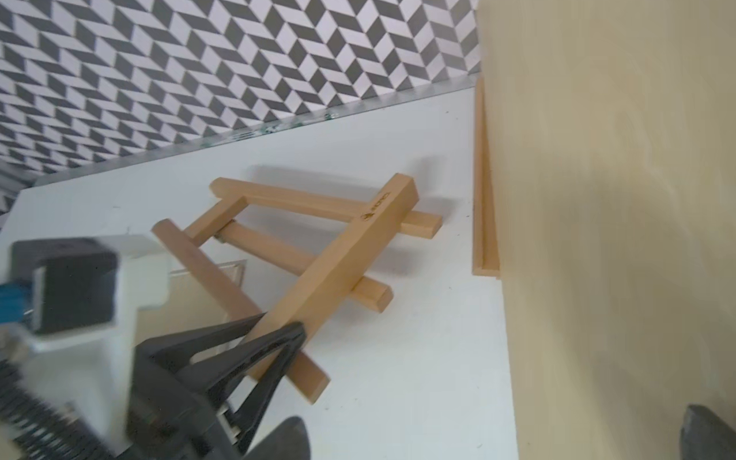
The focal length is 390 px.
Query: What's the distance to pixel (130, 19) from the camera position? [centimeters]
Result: 45.3
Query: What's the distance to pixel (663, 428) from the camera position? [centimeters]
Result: 9.2
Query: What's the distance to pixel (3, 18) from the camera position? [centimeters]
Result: 47.4
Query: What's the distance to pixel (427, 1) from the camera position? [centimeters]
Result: 38.2
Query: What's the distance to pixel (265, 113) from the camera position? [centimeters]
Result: 55.2
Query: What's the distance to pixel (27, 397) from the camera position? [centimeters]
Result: 20.4
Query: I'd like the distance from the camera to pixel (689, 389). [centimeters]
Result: 8.2
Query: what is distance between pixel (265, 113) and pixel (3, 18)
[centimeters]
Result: 24.7
